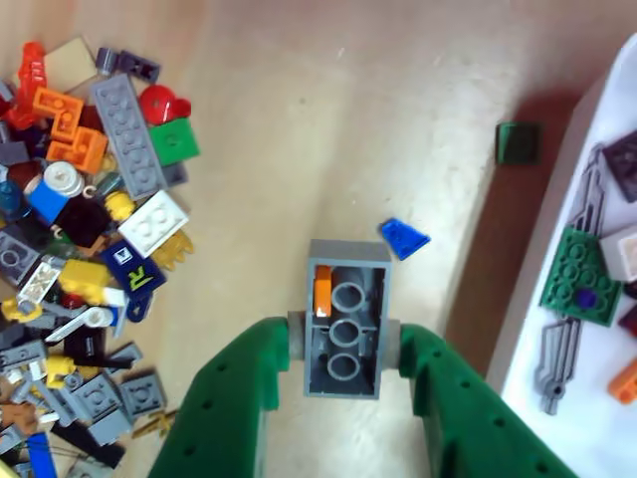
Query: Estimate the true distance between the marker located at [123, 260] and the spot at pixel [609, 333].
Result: I can't see the marker here.
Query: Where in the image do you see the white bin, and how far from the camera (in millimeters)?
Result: [582, 438], 218 millimeters
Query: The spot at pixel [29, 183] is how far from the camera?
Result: 202 millimeters.
